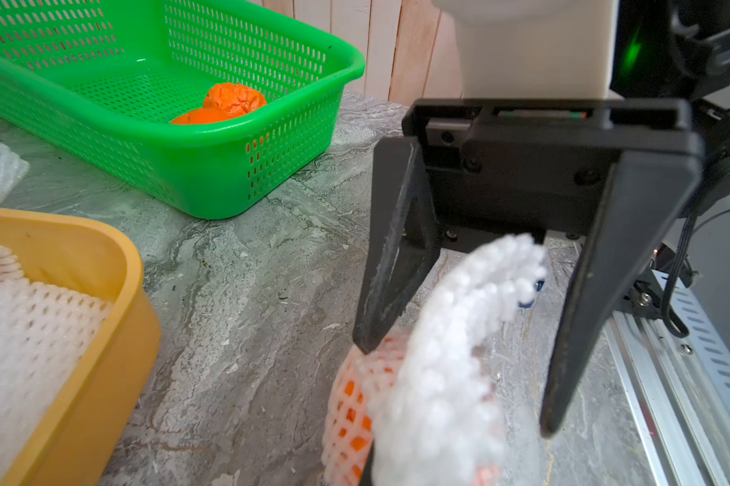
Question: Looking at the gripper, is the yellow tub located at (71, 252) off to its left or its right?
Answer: Left, judging by the image.

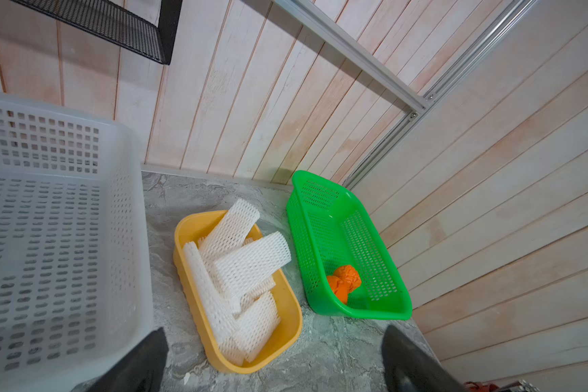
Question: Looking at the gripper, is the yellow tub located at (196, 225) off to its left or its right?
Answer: Left, judging by the image.

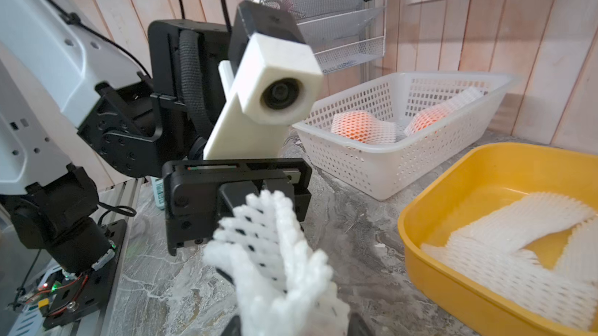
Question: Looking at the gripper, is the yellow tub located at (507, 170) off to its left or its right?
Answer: Right, judging by the image.

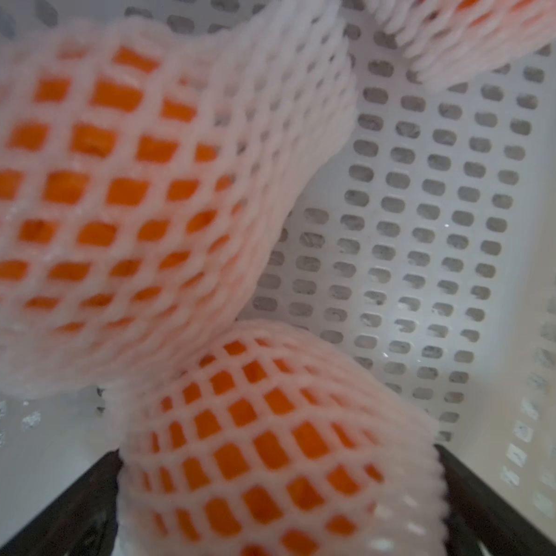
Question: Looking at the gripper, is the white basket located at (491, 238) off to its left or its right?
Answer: Right, judging by the image.

